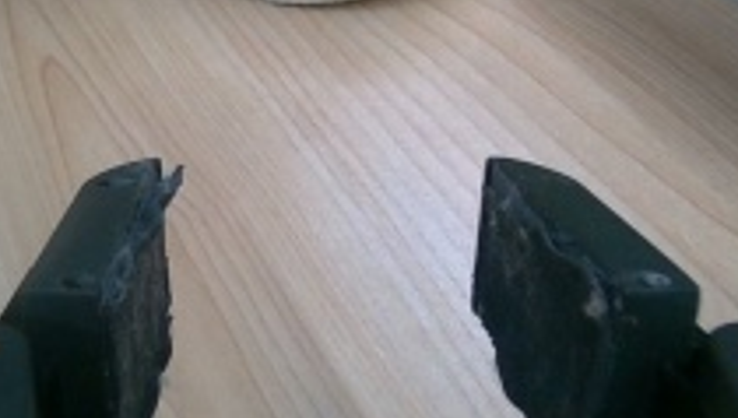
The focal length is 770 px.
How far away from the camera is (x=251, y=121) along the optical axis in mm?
220

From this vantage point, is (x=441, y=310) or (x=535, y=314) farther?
(x=441, y=310)

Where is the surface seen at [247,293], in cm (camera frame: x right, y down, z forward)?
(-3.1, 2.1, 19.4)

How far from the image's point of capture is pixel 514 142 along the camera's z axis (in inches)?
8.28

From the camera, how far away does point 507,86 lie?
0.720 feet

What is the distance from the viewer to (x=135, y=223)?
3.28 inches

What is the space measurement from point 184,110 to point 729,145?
14.7 cm

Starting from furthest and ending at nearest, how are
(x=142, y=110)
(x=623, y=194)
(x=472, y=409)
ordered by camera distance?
(x=142, y=110), (x=623, y=194), (x=472, y=409)

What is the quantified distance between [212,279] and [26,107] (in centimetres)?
9.1

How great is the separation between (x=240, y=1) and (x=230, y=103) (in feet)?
0.138

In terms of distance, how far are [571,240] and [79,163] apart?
0.564 ft

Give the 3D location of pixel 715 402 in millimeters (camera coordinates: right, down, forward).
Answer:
(29, 16, 70)

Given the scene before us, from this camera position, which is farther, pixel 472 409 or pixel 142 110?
pixel 142 110

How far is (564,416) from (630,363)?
1.1 centimetres

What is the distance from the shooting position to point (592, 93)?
0.216 meters

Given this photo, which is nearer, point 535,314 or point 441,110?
point 535,314

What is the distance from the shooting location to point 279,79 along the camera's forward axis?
0.746 feet

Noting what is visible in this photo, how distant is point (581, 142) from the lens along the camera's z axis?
0.209m

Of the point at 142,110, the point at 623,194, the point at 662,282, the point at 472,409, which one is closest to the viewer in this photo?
the point at 662,282

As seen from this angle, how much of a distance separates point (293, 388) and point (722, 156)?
121 mm

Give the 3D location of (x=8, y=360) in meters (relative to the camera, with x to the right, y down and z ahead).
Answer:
(-0.032, 0.013, 0.064)

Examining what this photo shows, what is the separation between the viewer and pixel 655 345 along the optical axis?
0.248ft

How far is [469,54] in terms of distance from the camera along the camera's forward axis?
0.226 m
